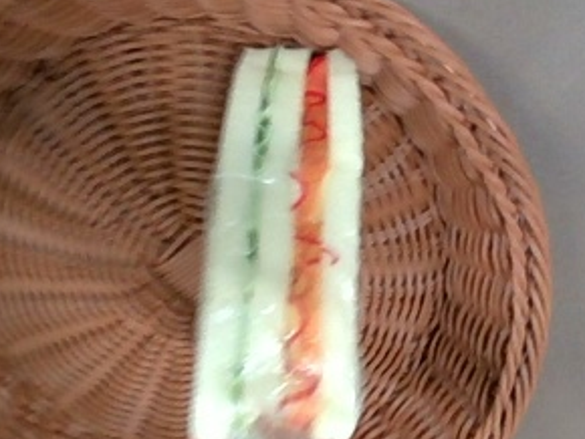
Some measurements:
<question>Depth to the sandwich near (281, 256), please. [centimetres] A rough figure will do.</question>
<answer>26</answer>
